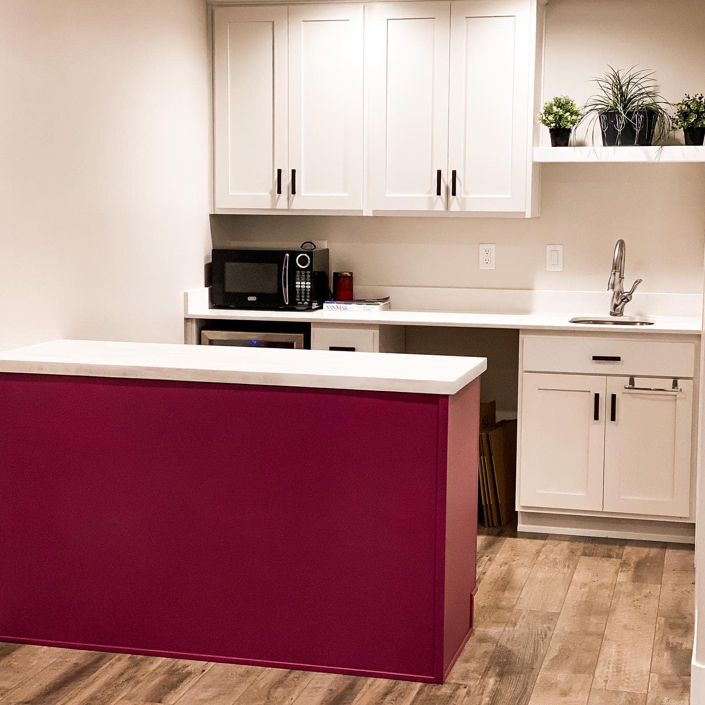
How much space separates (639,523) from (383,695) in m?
1.80

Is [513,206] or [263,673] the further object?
[513,206]

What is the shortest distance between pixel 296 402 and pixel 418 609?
2.05ft

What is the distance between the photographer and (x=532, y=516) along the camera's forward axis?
4092mm

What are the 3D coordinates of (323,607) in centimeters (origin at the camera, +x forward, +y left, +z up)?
(268, 8, -68)

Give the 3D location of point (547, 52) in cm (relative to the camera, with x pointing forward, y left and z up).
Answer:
(431, -84, 129)

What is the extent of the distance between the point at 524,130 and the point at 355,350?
3.72 ft

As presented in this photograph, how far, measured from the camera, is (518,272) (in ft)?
14.7

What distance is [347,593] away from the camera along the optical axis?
2.66m

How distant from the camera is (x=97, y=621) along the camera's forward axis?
2829 millimetres

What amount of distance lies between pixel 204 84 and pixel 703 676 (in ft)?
10.0

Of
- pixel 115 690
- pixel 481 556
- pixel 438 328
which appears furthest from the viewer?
pixel 438 328

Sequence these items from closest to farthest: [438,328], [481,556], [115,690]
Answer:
[115,690], [481,556], [438,328]

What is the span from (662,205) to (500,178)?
73 centimetres

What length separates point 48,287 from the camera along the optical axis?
316 centimetres

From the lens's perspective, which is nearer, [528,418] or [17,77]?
[17,77]

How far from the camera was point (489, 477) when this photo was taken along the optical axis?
13.7 feet

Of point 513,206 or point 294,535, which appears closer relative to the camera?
point 294,535

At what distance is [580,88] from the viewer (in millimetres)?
4302

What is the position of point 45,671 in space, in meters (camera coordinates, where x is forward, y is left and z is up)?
(2.68, 0.82, -0.85)

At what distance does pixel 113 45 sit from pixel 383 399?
1.76 meters

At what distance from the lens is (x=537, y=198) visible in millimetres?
4306

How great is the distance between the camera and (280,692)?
257 cm
